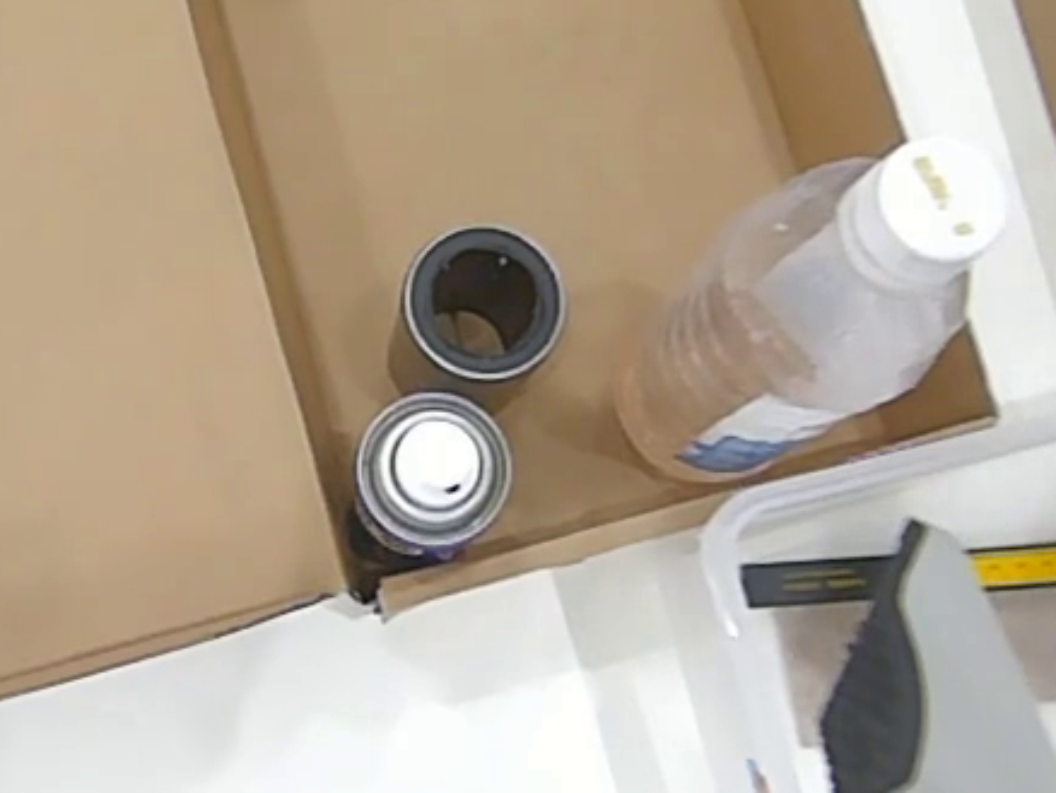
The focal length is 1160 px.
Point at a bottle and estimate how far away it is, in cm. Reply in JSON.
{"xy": [808, 326], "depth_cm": 28.8}
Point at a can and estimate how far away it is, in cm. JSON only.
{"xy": [427, 468], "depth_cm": 31.9}
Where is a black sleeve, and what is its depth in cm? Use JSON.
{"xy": [483, 304], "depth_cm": 38.6}
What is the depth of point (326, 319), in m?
0.43
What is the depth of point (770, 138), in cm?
44.4
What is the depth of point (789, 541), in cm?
42.2
